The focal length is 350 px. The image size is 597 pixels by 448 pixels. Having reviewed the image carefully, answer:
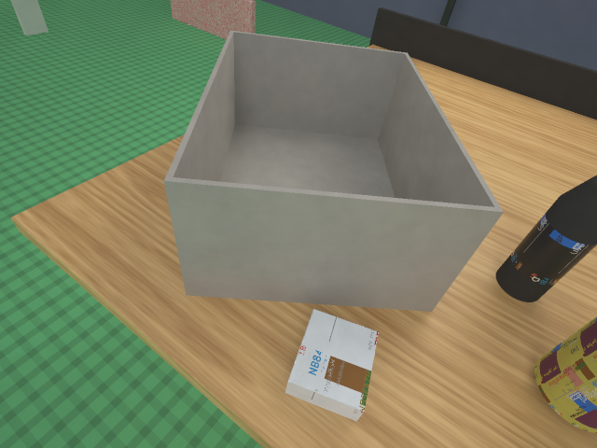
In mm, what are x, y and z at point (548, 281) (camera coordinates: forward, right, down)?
(432, 307, 71)

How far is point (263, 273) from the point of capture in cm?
38.2

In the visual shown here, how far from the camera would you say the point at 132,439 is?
853mm

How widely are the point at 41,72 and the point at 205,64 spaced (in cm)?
97.8

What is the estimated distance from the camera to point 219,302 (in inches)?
16.16

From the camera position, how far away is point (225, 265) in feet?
1.223

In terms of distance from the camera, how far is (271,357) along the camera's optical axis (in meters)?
0.372

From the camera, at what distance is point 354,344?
1.180ft

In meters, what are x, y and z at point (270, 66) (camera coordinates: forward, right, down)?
(0.612, -0.048, -0.274)

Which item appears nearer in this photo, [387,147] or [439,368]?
[439,368]

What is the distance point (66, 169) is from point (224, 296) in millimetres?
1466

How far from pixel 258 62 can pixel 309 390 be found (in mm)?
523

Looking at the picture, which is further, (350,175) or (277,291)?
(350,175)

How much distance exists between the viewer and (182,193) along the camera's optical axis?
303 mm

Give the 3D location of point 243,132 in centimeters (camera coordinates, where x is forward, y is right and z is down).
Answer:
(67.4, -10.5, -17.6)

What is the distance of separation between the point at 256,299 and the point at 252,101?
1.312ft

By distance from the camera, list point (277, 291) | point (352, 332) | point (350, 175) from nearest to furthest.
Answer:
point (352, 332)
point (277, 291)
point (350, 175)

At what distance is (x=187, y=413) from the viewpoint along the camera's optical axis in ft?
2.970

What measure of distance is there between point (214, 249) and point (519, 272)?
38.0 cm

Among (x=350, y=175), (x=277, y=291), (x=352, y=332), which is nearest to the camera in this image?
(x=352, y=332)

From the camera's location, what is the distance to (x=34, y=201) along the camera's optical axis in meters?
1.364

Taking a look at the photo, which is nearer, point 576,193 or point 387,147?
point 576,193

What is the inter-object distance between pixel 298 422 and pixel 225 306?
0.146 meters
